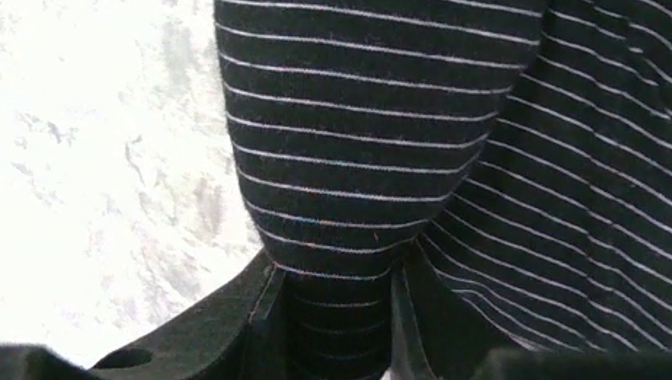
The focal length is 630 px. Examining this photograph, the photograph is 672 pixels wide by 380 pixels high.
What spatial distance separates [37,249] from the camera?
0.212 meters

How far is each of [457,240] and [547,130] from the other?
0.032 meters

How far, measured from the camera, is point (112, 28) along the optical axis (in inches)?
6.78

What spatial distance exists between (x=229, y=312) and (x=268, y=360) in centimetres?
1.1

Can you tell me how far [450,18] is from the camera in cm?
10.2

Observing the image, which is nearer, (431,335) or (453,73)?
(431,335)

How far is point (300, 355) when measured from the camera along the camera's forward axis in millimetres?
124

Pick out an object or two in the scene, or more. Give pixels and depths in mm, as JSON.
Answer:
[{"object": "striped underwear", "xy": [442, 82], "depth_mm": 105}]

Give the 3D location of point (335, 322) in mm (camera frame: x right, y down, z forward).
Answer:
(0, 25, 121)

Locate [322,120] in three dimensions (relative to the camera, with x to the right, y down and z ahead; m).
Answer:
(-0.002, -0.012, 0.107)

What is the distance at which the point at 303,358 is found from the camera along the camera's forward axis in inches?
4.90

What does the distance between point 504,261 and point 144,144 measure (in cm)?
10.6

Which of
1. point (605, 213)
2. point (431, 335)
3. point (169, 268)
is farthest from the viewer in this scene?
point (169, 268)

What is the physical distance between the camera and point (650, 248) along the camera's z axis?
0.126 metres

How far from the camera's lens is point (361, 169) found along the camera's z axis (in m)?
0.109

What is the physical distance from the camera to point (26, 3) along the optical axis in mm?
178

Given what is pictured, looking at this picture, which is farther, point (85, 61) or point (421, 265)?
point (85, 61)
